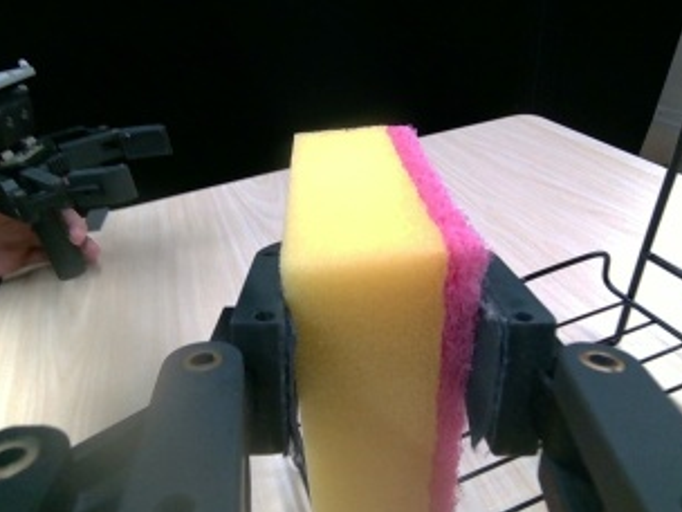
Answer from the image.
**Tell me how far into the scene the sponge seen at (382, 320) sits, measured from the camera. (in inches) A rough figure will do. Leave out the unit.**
3

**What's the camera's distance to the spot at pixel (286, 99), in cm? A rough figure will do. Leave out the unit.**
92

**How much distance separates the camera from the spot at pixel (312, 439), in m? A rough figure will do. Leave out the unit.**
0.08

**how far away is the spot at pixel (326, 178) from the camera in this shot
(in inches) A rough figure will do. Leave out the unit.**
3

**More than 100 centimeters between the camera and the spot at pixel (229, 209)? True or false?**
false

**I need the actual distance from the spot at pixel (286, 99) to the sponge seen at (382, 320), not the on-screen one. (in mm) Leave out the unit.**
908

